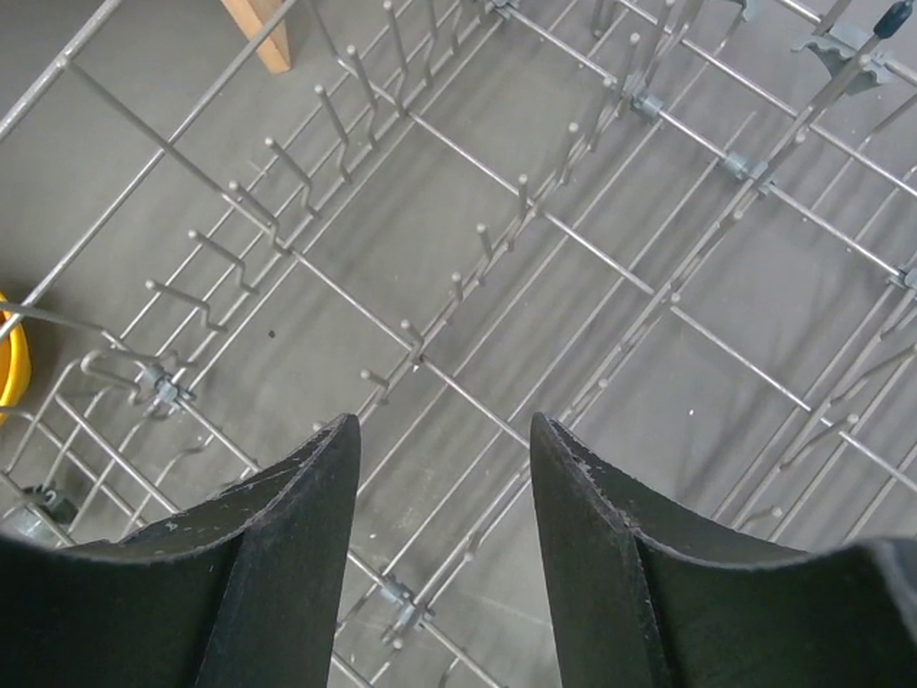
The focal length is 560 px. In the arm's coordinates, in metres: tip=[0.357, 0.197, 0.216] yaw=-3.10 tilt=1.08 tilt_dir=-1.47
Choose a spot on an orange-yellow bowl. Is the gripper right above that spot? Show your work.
Orange-yellow bowl: at (15, 350)
Spot straight below the gripper: (481, 447)
Offset right in the image ≈ -0.286 m
Offset up in the image ≈ 0.056 m
Image right, in the arm's axes = (cos(yaw), sin(yaw)) = (cos(-3.10), sin(-3.10)) = (-0.999, -0.042)
Image up, in the arm's axes = (-sin(yaw), cos(yaw)) = (0.042, -0.999)
Move = offset right * image right + offset up * image up = -0.286 * (-0.999, -0.042) + 0.056 * (0.042, -0.999) = (0.288, -0.044) m
Goal = tip + move = (0.357, 0.197) + (0.288, -0.044) = (0.645, 0.153) m
Length of the move = sqrt(0.288^2 + (-0.044)^2) = 0.291 m
Lined up (within 0.02 m)? 0.291 >= 0.02, so no
